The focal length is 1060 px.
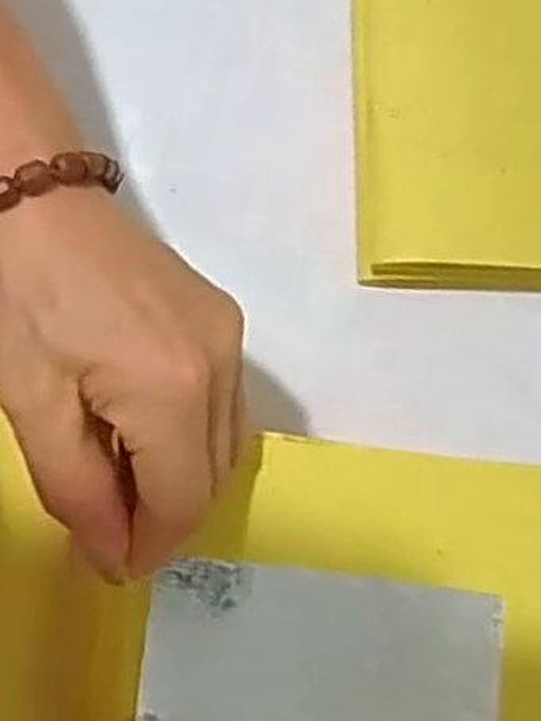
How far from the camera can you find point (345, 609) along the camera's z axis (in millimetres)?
337

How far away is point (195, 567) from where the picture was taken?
331 mm

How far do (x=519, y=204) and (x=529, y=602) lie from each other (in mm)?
154

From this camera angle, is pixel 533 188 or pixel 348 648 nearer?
pixel 348 648

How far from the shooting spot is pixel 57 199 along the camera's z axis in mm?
271

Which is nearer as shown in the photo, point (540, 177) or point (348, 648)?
point (348, 648)

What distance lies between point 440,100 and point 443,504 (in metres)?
0.17

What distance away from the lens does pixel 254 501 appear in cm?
33.4

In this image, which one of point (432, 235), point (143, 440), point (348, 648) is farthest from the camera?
point (432, 235)

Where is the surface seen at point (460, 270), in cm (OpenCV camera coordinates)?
(7.6, -3.7, 43.4)

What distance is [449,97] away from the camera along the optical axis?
421mm

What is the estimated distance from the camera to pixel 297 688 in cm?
33.4

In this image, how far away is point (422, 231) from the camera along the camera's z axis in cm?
41.6

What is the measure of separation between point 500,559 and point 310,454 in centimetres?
6.4

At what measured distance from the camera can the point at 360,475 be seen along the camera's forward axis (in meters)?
0.34

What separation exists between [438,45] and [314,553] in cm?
21.0

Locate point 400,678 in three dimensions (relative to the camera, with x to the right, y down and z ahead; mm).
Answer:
(38, 93, 337)

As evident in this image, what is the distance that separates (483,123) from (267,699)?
22.9 centimetres

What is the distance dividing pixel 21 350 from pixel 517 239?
22.1 centimetres

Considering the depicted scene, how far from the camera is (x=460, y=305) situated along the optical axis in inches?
17.69

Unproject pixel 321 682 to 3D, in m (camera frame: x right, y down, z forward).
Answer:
(0.014, 0.095, 0.335)

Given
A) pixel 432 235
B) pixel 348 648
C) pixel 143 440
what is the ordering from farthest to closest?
pixel 432 235, pixel 348 648, pixel 143 440
